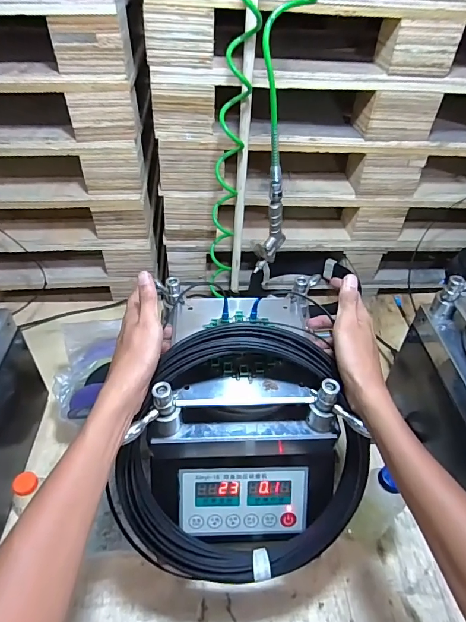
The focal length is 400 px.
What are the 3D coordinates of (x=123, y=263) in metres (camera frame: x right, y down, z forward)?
(-0.279, -0.122, 1.022)

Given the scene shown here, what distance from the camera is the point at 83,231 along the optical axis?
101.8cm

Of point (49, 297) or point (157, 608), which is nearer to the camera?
point (157, 608)

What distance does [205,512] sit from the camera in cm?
48.7

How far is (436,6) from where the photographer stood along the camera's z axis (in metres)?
0.673

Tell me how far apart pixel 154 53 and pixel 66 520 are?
0.734 meters

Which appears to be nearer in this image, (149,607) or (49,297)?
(149,607)

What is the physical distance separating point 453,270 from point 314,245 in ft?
1.074

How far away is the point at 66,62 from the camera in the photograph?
71.6 cm

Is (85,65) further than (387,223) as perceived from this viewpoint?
No

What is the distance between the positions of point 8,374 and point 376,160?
828 millimetres

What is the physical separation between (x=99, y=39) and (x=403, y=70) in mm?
558

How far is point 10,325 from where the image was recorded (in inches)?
23.23

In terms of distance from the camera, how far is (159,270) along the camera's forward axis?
48.25 inches

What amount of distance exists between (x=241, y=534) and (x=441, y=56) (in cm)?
86.5

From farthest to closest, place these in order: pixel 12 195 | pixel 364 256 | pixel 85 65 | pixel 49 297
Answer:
pixel 49 297, pixel 364 256, pixel 12 195, pixel 85 65

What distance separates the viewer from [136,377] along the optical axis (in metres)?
0.397

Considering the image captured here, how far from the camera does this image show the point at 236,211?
853 mm

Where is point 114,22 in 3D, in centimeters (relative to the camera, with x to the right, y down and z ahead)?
(-20.7, -50.3, 68.9)

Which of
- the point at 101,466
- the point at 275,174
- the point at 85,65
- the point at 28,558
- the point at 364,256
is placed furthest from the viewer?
the point at 364,256

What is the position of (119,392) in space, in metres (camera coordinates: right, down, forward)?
(-0.109, 0.077, 0.385)

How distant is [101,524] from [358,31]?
1.259 meters

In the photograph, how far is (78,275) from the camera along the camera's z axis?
1.082 metres
